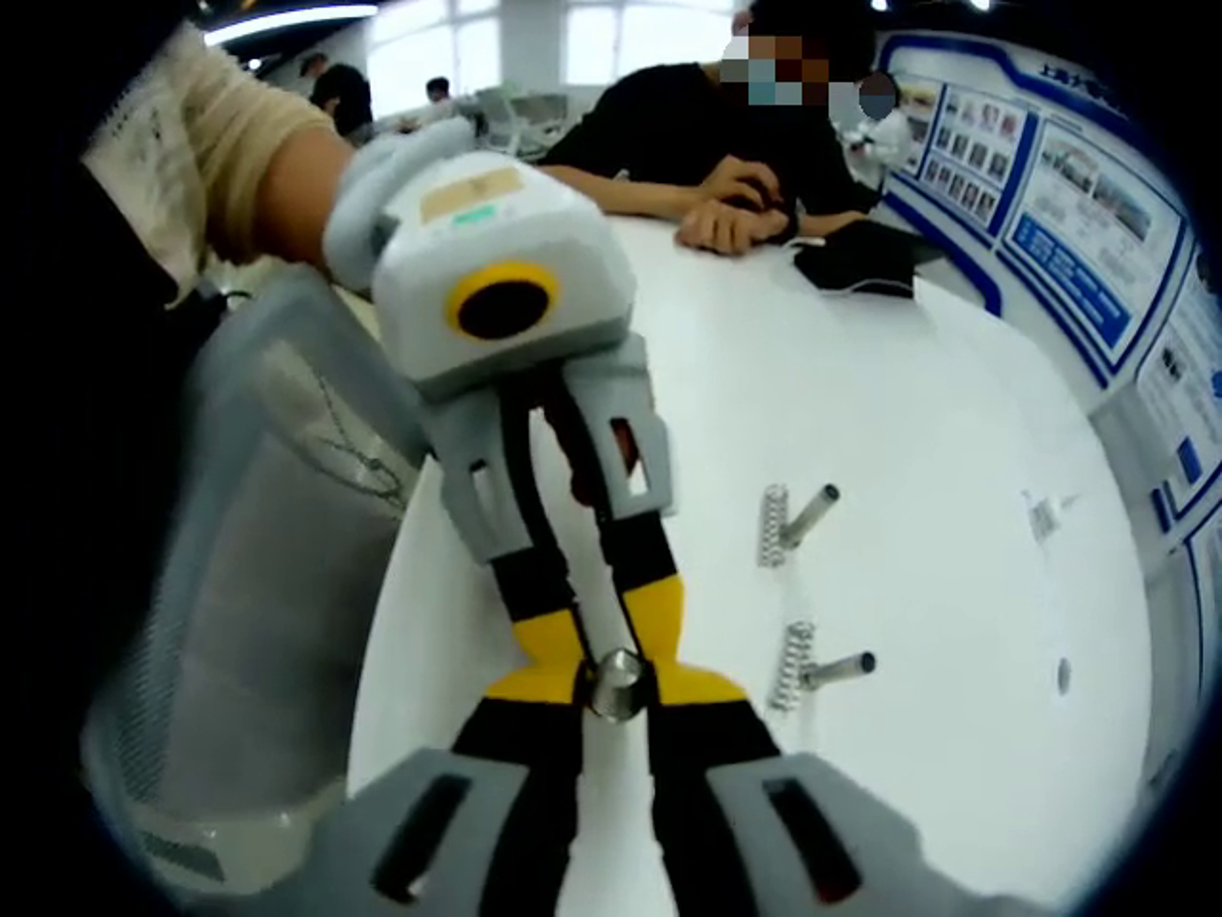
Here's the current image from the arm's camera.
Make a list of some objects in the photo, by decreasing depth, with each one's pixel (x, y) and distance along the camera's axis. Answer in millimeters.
1. metal spring: [774, 499], 247 mm
2. metal rod: [793, 533], 228 mm
3. metal spring: [787, 690], 185 mm

